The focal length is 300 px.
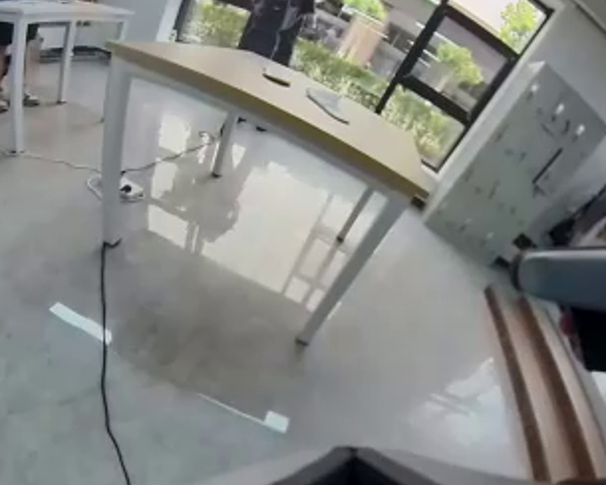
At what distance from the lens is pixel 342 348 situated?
3.750 feet

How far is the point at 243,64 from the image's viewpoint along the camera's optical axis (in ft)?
3.603

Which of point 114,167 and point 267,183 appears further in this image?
point 267,183

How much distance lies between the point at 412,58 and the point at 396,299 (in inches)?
99.35

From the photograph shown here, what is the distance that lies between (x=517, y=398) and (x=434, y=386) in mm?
653

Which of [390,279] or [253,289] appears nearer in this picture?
[253,289]

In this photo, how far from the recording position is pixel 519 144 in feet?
7.155

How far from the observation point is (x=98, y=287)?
0.947m

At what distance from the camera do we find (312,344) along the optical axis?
3.620 ft

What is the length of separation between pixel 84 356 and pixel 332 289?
78.3 cm

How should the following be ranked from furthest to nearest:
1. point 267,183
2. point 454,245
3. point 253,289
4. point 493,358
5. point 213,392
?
point 454,245 > point 267,183 > point 493,358 > point 253,289 > point 213,392

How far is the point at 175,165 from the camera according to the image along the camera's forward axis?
5.848 ft

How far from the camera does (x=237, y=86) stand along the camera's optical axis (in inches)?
29.17

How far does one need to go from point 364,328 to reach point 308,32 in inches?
123.16

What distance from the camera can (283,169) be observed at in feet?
7.700

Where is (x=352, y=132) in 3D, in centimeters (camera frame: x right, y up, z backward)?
(13.7, 31.9, -84.5)

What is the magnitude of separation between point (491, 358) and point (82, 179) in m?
2.474

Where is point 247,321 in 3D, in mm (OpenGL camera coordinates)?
(-210, -286, -1077)

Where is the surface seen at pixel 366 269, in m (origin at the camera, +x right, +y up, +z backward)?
(0.370, -0.152, -1.704)

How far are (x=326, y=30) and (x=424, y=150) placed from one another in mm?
1635

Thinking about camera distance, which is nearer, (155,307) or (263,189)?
(155,307)

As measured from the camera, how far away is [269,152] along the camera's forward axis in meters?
2.532

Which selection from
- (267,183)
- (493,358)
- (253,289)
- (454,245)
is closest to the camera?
(253,289)
